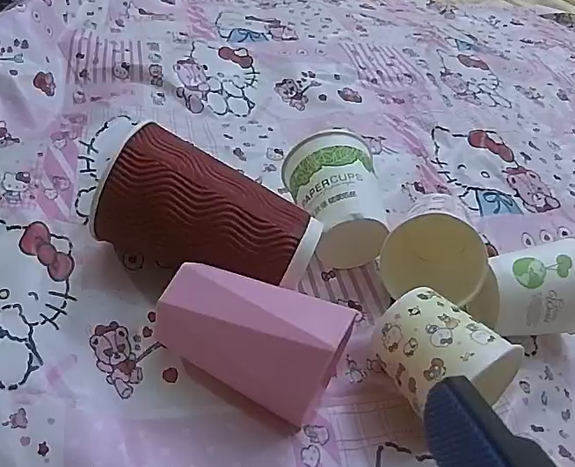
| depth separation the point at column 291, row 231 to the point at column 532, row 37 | 22.2 inches |
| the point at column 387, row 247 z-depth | 13.5 inches |
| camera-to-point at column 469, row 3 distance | 39.4 inches |
